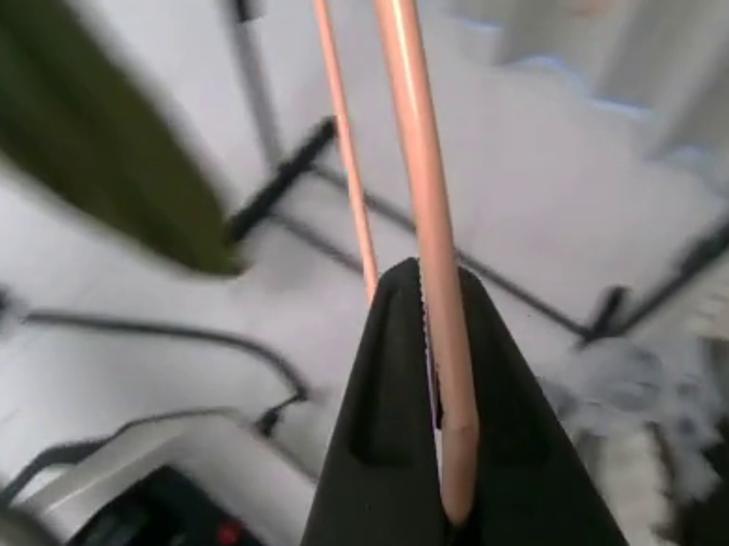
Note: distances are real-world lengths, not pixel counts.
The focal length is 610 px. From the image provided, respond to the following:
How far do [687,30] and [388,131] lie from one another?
63.6 centimetres

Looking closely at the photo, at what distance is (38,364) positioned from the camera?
45.89 inches

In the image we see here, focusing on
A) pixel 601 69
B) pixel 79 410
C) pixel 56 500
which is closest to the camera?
pixel 56 500

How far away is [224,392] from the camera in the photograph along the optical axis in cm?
114.6

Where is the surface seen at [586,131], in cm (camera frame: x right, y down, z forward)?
(51.2, -32.7, 139.3)

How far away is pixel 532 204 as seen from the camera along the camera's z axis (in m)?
1.31

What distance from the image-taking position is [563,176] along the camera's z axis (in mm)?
1344

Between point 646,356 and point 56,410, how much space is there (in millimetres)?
1026

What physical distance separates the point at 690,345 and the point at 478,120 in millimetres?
855

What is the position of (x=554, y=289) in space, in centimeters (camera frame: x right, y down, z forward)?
(38.9, 3.4, 123.2)

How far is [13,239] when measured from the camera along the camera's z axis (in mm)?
1276

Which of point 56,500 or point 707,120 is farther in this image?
point 707,120

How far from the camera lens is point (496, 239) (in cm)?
128.1

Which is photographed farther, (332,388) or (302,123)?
(302,123)

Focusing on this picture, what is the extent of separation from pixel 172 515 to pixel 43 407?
0.46 meters

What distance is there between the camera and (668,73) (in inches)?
50.17

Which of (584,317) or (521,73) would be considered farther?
(521,73)

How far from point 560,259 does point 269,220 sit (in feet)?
2.04

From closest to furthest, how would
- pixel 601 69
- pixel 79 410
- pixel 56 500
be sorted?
pixel 56 500 → pixel 79 410 → pixel 601 69

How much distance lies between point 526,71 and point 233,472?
1141 mm

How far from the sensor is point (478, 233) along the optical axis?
4.217 ft

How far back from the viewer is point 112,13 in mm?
1551

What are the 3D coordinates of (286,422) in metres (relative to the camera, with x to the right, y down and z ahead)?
(-0.147, 0.279, 1.122)
